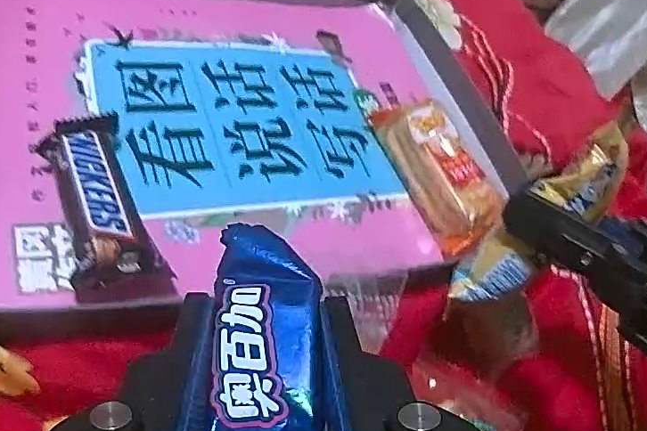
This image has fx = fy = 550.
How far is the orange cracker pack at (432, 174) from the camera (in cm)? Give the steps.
Physical size ≈ 4.2 cm
Endpoints: (406, 189), (470, 153)
Apparent size = sqrt((470 - 406)^2 + (189 - 153)^2) = 73 px
Distance = focal length * physical size / apparent size = 550 * 4.2 / 73 = 31.6 cm
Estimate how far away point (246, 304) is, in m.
0.116
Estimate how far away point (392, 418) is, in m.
0.078
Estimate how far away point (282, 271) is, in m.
0.126
